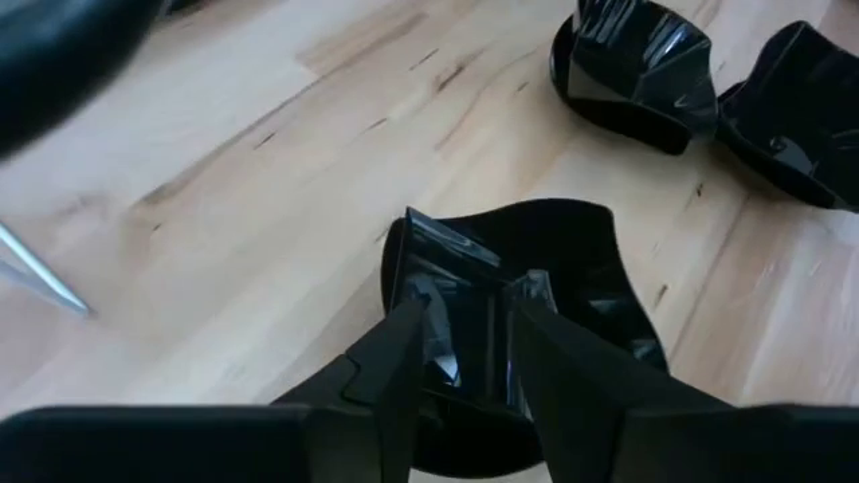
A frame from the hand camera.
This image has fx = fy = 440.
Robot, how far are your fingertips from the squarish plate seen at 538,269? Round it. Reply in plain English. The gap from the gripper tips to the squarish plate seen at 538,269 is around 0.06 m.
